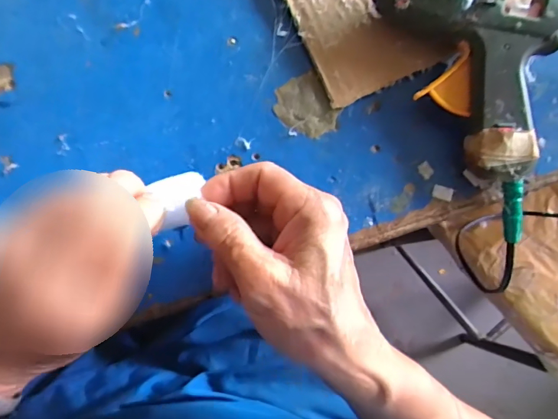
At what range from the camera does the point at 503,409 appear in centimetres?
90.4

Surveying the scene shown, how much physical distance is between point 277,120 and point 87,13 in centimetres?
14.7

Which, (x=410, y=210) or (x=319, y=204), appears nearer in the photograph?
(x=319, y=204)

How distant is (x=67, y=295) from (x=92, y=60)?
0.163 metres

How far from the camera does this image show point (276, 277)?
192 millimetres

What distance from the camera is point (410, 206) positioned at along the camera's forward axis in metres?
0.272

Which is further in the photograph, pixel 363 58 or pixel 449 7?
pixel 363 58

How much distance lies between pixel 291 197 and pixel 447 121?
126mm

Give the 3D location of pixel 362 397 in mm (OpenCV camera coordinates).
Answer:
(39, 88, 206)

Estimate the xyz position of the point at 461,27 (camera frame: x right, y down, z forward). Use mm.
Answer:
(104, -104, 253)

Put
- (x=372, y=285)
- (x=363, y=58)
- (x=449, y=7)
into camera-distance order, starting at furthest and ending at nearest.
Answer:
(x=372, y=285)
(x=363, y=58)
(x=449, y=7)

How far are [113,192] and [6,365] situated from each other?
0.100 metres

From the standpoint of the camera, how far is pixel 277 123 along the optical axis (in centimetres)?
27.8

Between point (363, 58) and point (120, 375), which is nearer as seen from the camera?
point (363, 58)

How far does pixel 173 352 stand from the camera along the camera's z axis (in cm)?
32.9

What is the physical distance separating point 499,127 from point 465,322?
2.286 ft

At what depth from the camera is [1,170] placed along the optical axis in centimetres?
27.4

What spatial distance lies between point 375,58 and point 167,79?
0.133 metres

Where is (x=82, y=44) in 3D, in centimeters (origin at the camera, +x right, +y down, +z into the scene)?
(-13.0, -10.9, 28.6)

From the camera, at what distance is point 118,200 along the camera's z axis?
0.666ft

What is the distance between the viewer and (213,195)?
0.225 m

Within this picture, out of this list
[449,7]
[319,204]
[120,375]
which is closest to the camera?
[319,204]

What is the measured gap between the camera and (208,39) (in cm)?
28.6
